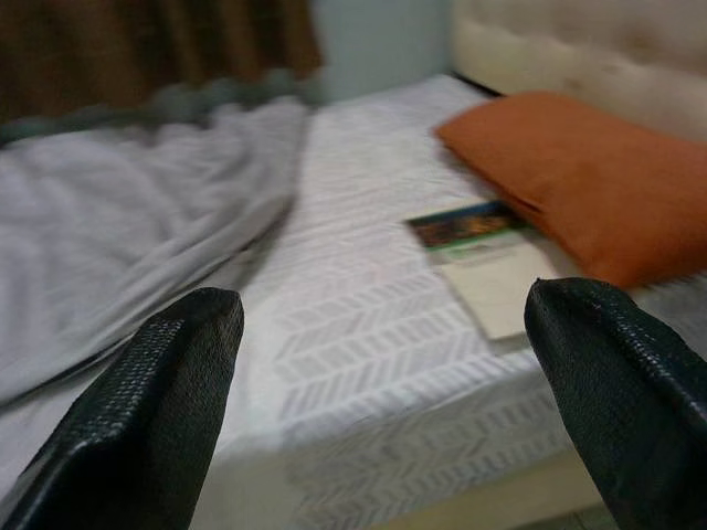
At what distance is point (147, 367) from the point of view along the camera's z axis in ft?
0.217

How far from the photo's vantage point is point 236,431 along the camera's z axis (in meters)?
0.447

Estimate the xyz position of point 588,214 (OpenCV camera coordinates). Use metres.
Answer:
(0.256, -0.055, 0.493)

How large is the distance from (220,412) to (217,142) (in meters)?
0.987

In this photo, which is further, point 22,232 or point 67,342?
point 22,232

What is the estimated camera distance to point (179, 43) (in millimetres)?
963

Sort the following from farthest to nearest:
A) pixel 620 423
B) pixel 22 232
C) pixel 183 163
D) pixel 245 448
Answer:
pixel 183 163, pixel 22 232, pixel 245 448, pixel 620 423

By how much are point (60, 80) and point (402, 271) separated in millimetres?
945

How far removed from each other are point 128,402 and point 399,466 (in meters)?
0.485

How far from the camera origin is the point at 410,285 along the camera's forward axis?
22.37 inches

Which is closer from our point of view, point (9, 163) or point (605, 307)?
point (605, 307)

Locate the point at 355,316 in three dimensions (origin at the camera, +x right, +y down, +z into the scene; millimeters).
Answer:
(-3, 62, 539)

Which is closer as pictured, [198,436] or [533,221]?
[198,436]

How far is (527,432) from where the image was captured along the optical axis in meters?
0.512

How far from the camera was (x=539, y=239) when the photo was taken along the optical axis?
606 millimetres

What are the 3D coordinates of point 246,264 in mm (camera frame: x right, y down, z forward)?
(-152, 0, 613)

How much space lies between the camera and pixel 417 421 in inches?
18.33

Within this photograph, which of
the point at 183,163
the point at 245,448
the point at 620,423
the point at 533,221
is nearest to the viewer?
the point at 620,423

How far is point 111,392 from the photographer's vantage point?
62 millimetres

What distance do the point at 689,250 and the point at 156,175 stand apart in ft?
2.925

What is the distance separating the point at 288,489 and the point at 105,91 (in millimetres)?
915

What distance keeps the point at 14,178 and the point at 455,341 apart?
0.982 metres

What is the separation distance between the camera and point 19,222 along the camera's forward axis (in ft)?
2.665
